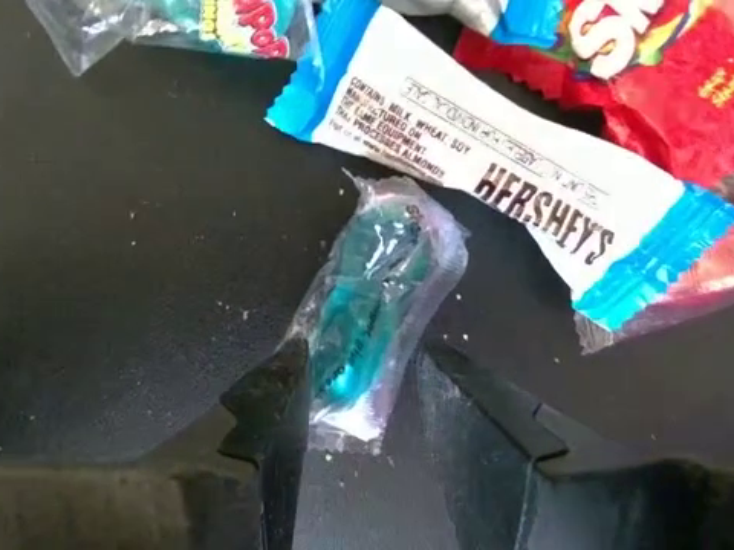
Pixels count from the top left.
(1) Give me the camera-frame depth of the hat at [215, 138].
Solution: Not in frame.
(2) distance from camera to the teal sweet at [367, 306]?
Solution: Approx. 4.4 inches.
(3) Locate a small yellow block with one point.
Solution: Small yellow block not found.
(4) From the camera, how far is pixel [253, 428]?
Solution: Approx. 2.5 inches.
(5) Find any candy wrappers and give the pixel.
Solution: [505, 174]
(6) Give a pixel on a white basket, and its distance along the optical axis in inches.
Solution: Not found.
